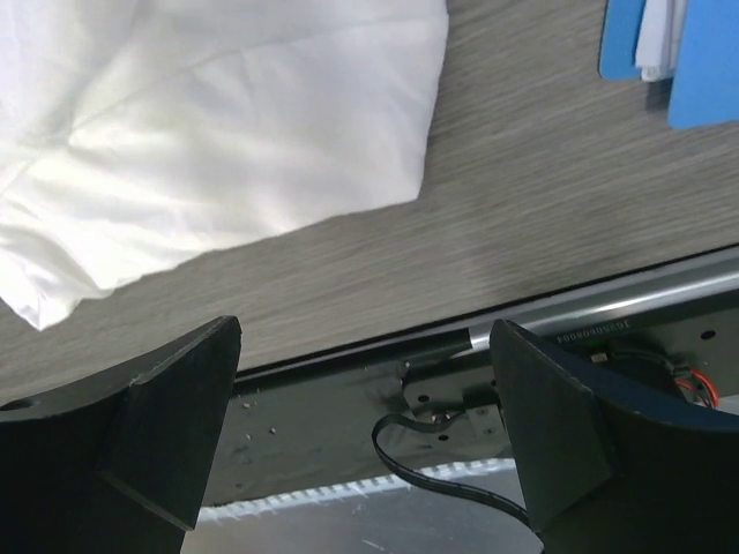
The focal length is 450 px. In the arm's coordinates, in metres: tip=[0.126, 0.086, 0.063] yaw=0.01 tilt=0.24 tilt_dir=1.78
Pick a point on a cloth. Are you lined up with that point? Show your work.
Cloth: at (176, 129)
Spot straight below the gripper: (371, 240)
Error right in the image ~ -0.068 m
Error up in the image ~ 0.051 m
Image right, in the arm's axes = (cos(yaw), sin(yaw)) = (cos(0.01), sin(0.01)) = (1.000, 0.010)
Image up, in the arm's axes = (-sin(yaw), cos(yaw)) = (-0.010, 1.000)
Move = error right * image right + error up * image up = -0.068 * (1.000, 0.010) + 0.051 * (-0.010, 1.000) = (-0.069, 0.050) m
Target = tip + move = (0.126, 0.086) + (-0.069, 0.050) = (0.057, 0.136) m
Distance to move = sqrt((-0.069)**2 + 0.050**2) = 0.085 m
Lined up (within 0.02 m)? 0.085 >= 0.02, so no
